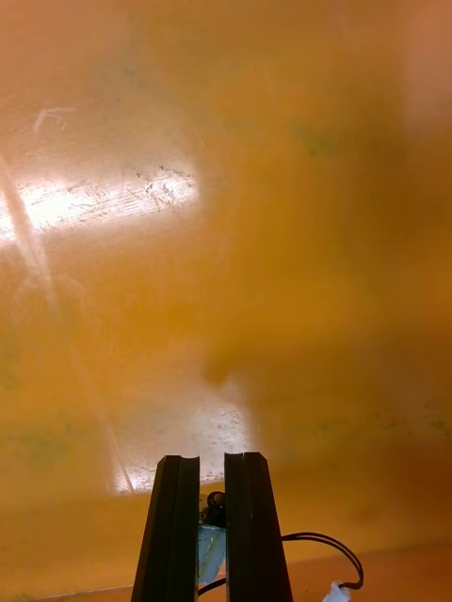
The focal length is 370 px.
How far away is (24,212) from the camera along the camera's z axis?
0.12 m

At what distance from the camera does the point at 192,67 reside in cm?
10.5

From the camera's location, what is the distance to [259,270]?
12.2cm

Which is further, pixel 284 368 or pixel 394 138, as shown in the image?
pixel 284 368

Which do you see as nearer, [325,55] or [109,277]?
[325,55]

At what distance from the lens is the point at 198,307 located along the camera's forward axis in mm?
127

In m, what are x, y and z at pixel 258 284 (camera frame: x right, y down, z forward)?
(0.014, -0.002, 0.124)

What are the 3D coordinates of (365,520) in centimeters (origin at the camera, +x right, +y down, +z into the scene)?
(6.2, 9.5, 15.2)

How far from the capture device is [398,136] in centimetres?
10.8

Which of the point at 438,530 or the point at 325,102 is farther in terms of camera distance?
the point at 438,530

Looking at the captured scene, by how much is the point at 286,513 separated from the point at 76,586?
107 millimetres

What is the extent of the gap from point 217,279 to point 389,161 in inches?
2.53

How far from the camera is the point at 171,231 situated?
120mm

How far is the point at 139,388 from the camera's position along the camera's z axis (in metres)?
0.14

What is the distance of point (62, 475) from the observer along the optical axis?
0.15m

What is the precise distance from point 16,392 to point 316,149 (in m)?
0.14

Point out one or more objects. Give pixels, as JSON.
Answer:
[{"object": "thin black cable", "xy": [321, 541]}]

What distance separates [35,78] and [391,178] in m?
0.11
